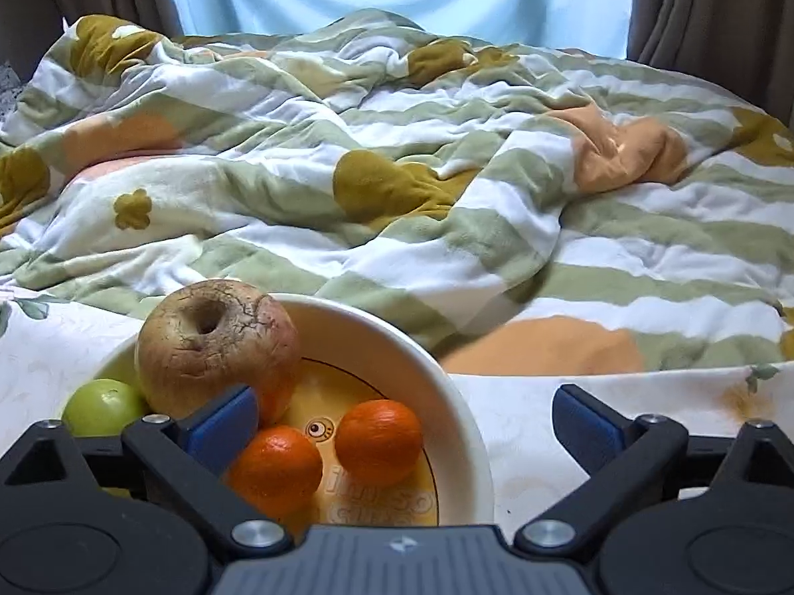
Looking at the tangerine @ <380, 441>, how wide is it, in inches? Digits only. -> 1.4
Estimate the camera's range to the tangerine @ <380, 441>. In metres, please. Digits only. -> 0.178
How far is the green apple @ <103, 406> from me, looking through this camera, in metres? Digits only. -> 0.170
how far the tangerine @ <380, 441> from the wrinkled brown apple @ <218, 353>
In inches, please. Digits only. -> 2.7
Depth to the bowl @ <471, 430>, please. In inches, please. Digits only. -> 7.0
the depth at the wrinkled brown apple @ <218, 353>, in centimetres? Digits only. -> 17.4
